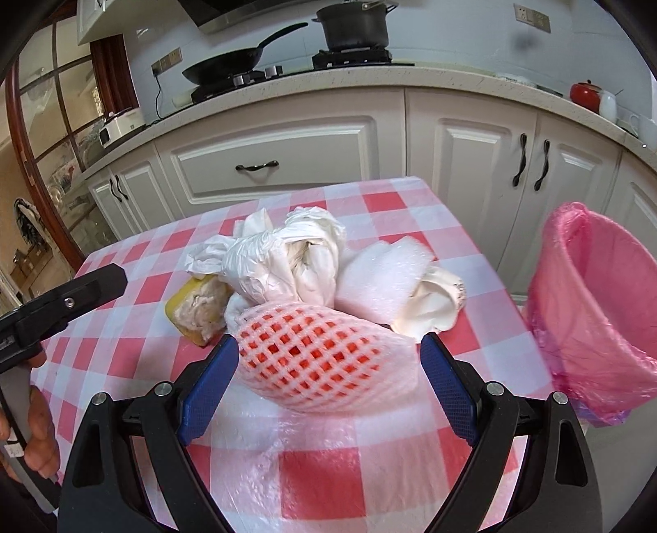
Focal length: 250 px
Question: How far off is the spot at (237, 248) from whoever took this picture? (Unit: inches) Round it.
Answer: 6 in

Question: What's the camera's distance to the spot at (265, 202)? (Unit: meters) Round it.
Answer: 0.41 m

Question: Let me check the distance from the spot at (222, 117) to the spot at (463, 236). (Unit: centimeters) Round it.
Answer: 59 cm

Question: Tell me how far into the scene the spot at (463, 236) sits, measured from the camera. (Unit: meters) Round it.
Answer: 0.28 m

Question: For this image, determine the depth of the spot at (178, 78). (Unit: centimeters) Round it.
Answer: 87 cm

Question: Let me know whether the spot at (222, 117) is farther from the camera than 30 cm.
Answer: Yep

